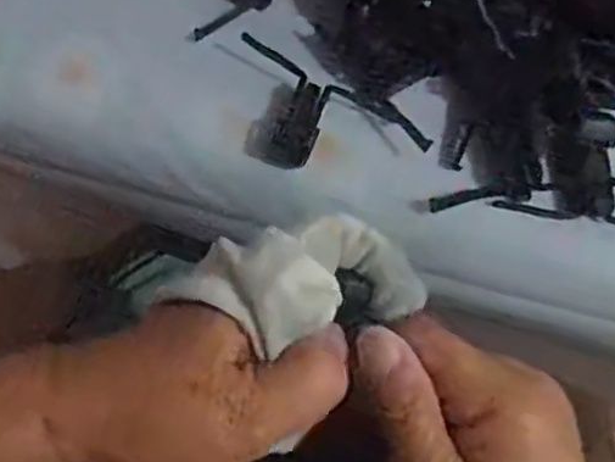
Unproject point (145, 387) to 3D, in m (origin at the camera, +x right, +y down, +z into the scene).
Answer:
(-0.052, 0.049, 0.236)

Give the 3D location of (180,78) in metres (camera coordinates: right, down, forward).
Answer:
(-0.065, -0.077, 0.374)

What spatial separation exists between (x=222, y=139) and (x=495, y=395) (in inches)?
7.00

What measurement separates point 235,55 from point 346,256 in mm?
152

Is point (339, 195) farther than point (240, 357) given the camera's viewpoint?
Yes

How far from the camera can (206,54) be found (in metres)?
0.377

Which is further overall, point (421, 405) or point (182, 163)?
point (182, 163)

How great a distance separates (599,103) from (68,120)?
0.845 ft

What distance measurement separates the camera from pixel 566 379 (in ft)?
1.555

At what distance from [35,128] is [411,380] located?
0.707 ft

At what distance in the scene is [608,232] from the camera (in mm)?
366

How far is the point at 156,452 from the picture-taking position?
0.240 meters

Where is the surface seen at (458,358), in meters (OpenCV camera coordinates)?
(0.047, 0.041, 0.259)

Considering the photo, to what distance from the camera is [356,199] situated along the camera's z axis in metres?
0.355

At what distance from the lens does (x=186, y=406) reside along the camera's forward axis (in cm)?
23.8

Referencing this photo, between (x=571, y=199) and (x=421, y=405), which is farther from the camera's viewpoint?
(x=571, y=199)

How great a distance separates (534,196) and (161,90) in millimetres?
183

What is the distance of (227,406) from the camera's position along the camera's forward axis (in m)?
0.240

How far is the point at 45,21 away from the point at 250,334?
0.225m

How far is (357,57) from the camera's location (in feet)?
1.275

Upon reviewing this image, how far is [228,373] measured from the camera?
240 millimetres
